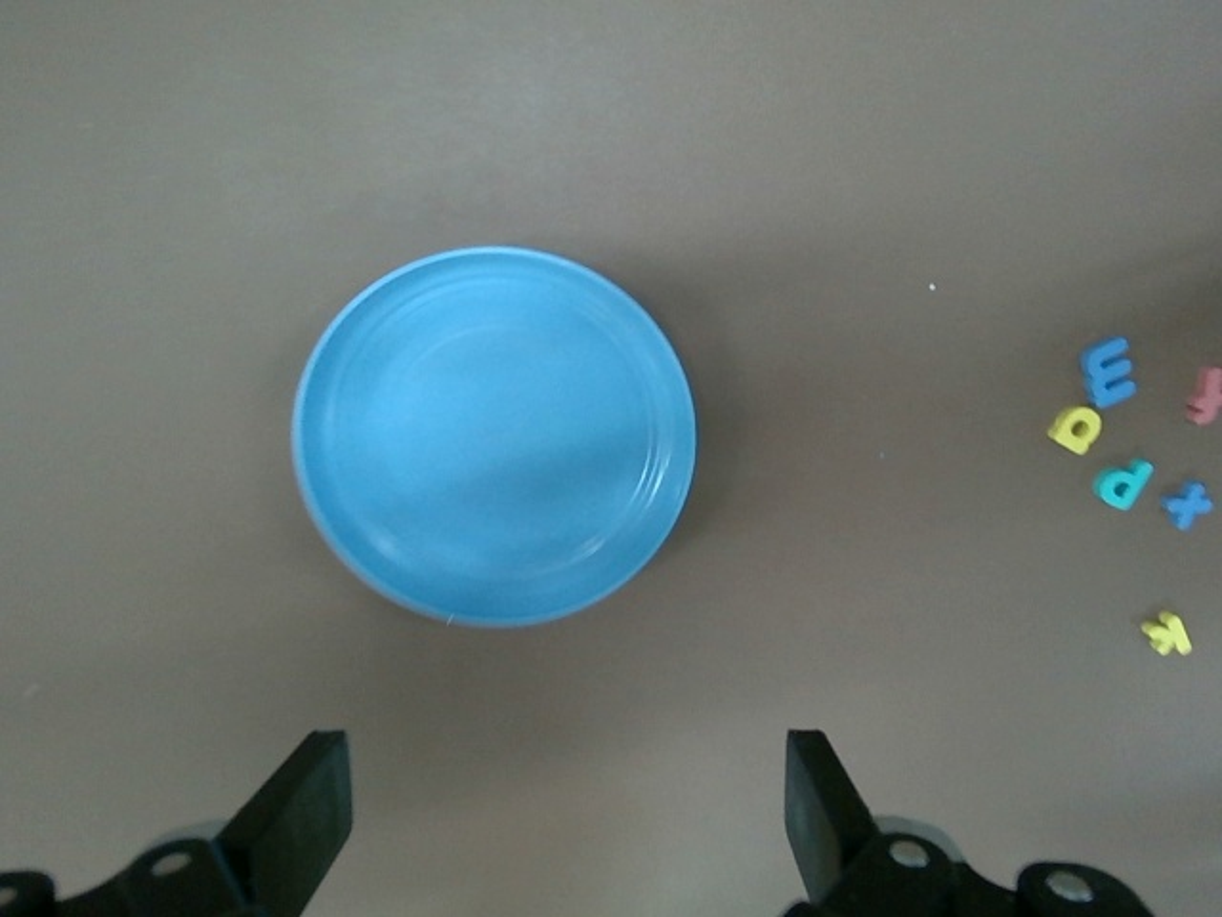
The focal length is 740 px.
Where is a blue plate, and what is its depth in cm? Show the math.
Position in the image: (493, 419)
Edge pixels: (293, 437), (694, 437)
Apparent span = 694 - 293 = 401 px
Real span ≈ 19.5 cm
Depth = focal length × real span / apparent span = 740 × 19.5 / 401 = 36.0 cm
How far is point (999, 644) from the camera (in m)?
0.474
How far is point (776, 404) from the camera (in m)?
0.402
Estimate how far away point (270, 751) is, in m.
0.437
